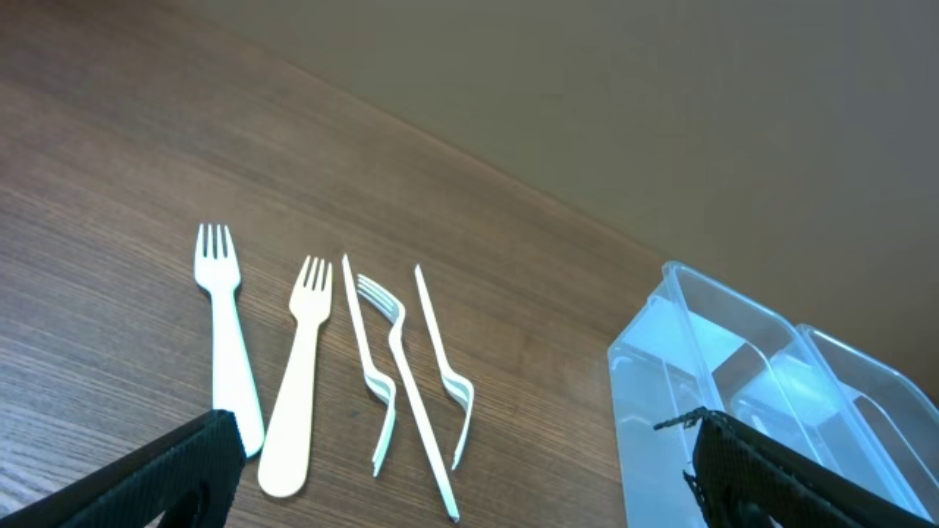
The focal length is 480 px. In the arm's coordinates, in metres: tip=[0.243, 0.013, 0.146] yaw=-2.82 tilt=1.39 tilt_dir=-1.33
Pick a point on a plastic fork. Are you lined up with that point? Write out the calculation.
Plastic fork: pixel (285, 456)
Where the gripper would land if it went straight down: below the picture
Error right in the picture ≈ -0.025 m
Error up in the picture ≈ 0.073 m
Picture right, in the arm's axes = (cos(yaw), sin(yaw)) = (cos(-2.82), sin(-2.82)) = (-0.949, -0.316)
Picture up, in the arm's axes = (-sin(yaw), cos(yaw)) = (0.316, -0.949)
Move = error right · picture right + error up · picture up = -0.025 · (-0.949, -0.316) + 0.073 · (0.316, -0.949) = (0.047, -0.061) m
Goal = tip + move = (0.243, 0.013) + (0.047, -0.061) = (0.290, -0.048) m
Distance to move = √(0.047² + (-0.061)²) = 0.077 m
Lined up (within 0.02 m)? 0.077 ≥ 0.02, so no
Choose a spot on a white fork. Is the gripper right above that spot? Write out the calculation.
White fork: pixel (216, 273)
Where the gripper would land if it went straight down: below the picture
Error right in the picture ≈ -0.100 m
Error up in the picture ≈ 0.177 m
Picture right, in the arm's axes = (cos(yaw), sin(yaw)) = (cos(-2.82), sin(-2.82)) = (-0.949, -0.316)
Picture up, in the arm's axes = (-sin(yaw), cos(yaw)) = (0.316, -0.949)
Move = error right · picture right + error up · picture up = -0.100 · (-0.949, -0.316) + 0.177 · (0.316, -0.949) = (0.151, -0.136) m
Goal = tip + move = (0.243, 0.013) + (0.151, -0.136) = (0.394, -0.123) m
Distance to move = √(0.151² + (-0.136)²) = 0.203 m
Lined up (within 0.02 m)? 0.203 ≥ 0.02, so no
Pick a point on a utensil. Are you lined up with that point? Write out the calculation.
Utensil: pixel (458, 386)
Where the gripper would land if it went straight down: below the picture
Error right in the picture ≈ 0.065 m
Error up in the picture ≈ 0.146 m
Picture right, in the arm's axes = (cos(yaw), sin(yaw)) = (cos(-2.82), sin(-2.82)) = (-0.949, -0.316)
Picture up, in the arm's axes = (-sin(yaw), cos(yaw)) = (0.316, -0.949)
Move = error right · picture right + error up · picture up = 0.065 · (-0.949, -0.316) + 0.146 · (0.316, -0.949) = (-0.016, -0.159) m
Goal = tip + move = (0.243, 0.013) + (-0.016, -0.159) = (0.227, -0.146) m
Distance to move = √((-0.016)² + (-0.159)²) = 0.160 m
Lined up (within 0.02 m)? 0.160 ≥ 0.02, so no
